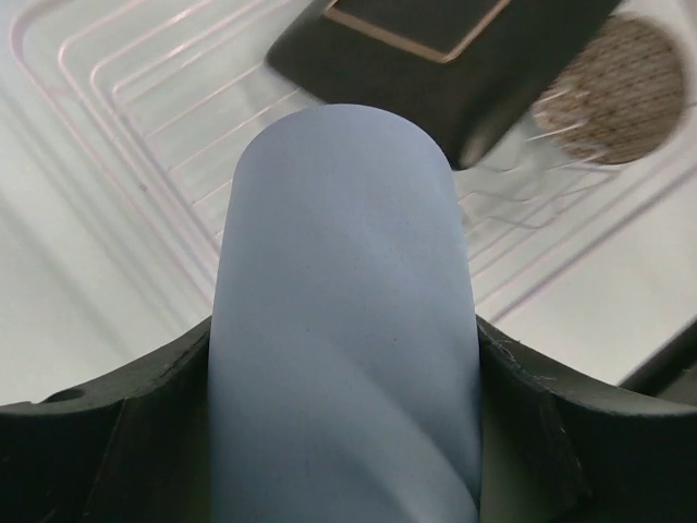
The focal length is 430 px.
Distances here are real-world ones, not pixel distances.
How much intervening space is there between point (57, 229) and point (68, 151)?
6.2cm

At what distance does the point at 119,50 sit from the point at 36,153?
0.337 ft

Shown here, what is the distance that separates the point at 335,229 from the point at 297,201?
1.3 cm

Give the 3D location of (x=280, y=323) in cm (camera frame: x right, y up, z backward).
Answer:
(-1.5, -1.2, -8.9)

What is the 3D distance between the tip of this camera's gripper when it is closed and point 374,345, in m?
0.063

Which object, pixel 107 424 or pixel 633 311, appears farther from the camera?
pixel 633 311

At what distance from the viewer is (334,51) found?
280mm

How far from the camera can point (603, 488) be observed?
0.202ft

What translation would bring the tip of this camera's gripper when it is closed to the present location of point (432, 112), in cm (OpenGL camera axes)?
(4.9, 10.6, -9.6)

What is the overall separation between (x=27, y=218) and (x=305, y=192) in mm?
334

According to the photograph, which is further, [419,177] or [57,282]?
[57,282]

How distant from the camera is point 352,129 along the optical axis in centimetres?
11.3

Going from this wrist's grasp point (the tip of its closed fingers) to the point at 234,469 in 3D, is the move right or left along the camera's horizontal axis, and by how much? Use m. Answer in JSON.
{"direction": "left", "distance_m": 0.022}

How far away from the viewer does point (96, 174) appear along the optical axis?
13.29 inches

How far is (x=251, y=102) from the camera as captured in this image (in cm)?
35.6

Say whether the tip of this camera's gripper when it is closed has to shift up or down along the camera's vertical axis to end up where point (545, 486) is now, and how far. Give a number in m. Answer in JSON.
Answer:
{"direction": "down", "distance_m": 0.022}

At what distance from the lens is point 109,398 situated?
0.239ft

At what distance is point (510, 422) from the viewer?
9.2 cm

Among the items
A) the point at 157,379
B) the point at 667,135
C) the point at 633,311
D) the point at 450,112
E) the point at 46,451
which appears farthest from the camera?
the point at 633,311

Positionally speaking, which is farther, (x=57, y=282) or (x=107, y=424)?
(x=57, y=282)

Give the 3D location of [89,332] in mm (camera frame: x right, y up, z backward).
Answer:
(-216, -56, -348)

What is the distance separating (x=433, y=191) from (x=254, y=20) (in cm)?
31.7

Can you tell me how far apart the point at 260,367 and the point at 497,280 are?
1.212 feet

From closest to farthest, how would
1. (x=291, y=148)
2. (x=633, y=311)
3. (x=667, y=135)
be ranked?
1. (x=291, y=148)
2. (x=667, y=135)
3. (x=633, y=311)

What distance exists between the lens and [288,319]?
8.9cm

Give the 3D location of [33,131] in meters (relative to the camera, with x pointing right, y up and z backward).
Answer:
(-0.247, 0.103, -0.326)

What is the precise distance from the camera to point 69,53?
1.068 feet
